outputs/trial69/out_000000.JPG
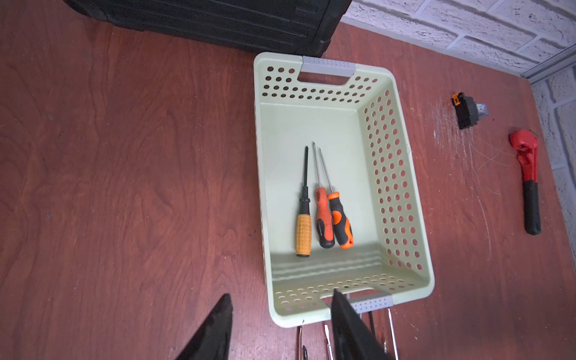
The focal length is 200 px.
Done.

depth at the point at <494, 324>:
361 millimeters
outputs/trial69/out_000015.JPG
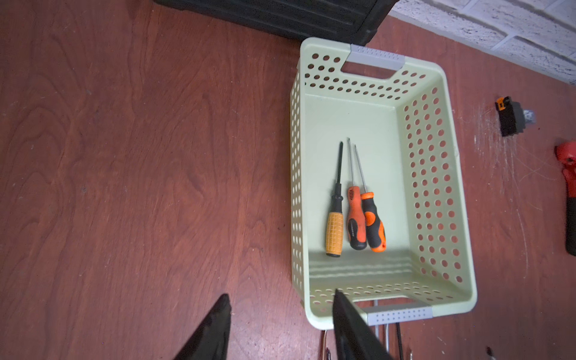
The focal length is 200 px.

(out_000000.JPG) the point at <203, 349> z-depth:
63 millimeters
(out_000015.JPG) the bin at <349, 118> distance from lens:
323 millimeters
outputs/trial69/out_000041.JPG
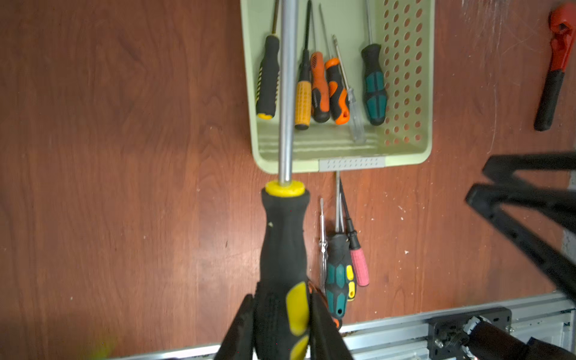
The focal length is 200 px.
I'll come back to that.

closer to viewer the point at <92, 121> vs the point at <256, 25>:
the point at <92, 121>
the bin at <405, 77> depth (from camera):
263 millimeters
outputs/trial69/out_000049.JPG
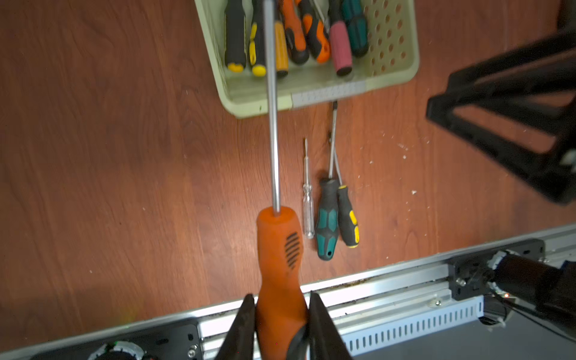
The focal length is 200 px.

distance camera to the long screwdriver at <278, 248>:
78 millimeters
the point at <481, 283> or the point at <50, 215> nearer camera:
the point at <50, 215>
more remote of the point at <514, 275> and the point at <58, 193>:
the point at <514, 275>
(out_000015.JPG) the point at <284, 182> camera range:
288 millimeters
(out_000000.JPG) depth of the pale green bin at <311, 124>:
340 millimeters
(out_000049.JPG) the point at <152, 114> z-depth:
243 millimeters
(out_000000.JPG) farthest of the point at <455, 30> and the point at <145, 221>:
the point at <455, 30>
